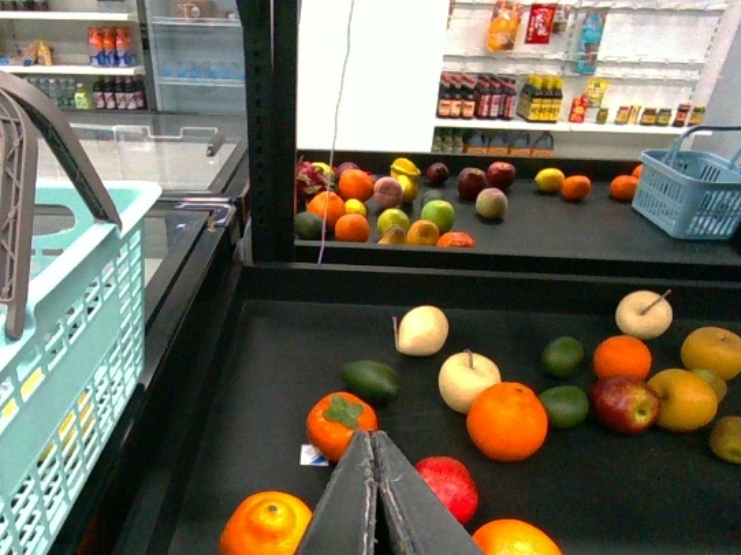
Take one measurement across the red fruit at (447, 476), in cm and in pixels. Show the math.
Actual size ≈ 7.1 cm
Opposite edges: (432, 457), (475, 512)
Apparent size = √((475 - 432)² + (512 - 457)²) = 70 px
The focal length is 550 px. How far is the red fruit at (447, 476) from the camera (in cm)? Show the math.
Depth = focal length · actual size / apparent size = 550 · 7.1 / 70 = 55.8 cm
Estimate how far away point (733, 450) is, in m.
0.69
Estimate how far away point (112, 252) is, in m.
0.40
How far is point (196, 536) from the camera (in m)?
0.58
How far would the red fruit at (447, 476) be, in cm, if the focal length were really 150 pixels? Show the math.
Depth = focal length · actual size / apparent size = 150 · 7.1 / 70 = 15.2 cm
